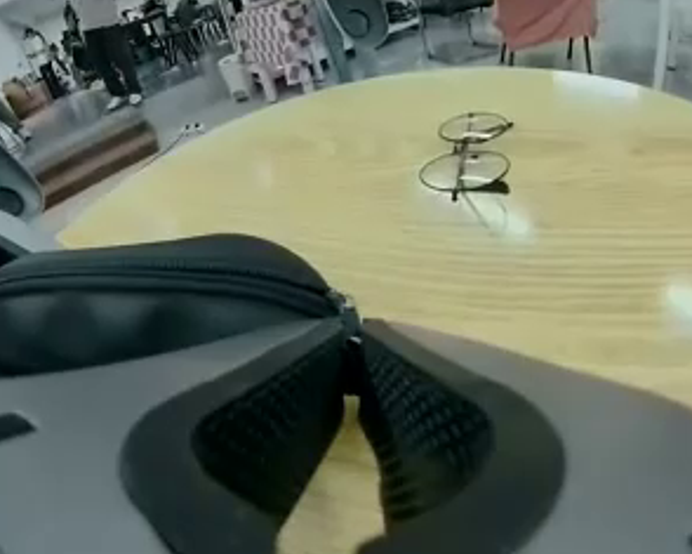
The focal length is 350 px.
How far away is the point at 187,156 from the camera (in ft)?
1.166

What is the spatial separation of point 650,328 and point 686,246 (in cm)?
5.6

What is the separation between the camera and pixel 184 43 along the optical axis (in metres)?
3.979

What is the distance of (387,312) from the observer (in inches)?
6.96

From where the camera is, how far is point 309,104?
37.6cm

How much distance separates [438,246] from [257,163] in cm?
19.4

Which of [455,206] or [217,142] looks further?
[217,142]

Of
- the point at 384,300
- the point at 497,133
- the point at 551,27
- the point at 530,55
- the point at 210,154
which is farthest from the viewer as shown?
the point at 530,55

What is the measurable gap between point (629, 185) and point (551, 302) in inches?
4.05

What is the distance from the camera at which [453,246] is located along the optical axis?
0.191 metres

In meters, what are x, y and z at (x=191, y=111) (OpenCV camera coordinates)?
(-1.445, -1.415, 2.855)

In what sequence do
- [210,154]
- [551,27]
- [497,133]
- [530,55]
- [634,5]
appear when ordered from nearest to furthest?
[497,133], [210,154], [551,27], [530,55], [634,5]

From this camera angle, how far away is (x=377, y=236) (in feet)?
0.692

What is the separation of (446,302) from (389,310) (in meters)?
0.027

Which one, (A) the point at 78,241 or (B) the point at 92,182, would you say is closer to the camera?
(A) the point at 78,241

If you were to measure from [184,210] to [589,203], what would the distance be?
294 mm

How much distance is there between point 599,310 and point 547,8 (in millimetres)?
2069

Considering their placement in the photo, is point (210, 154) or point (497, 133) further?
point (210, 154)

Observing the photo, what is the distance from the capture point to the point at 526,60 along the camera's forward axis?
2.067 meters

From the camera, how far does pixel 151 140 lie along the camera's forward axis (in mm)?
2434

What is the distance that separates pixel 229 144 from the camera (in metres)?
0.351

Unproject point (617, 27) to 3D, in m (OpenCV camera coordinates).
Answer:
(2.628, -2.122, 2.233)

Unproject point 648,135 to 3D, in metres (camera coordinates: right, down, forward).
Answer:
(0.222, -0.085, 0.195)
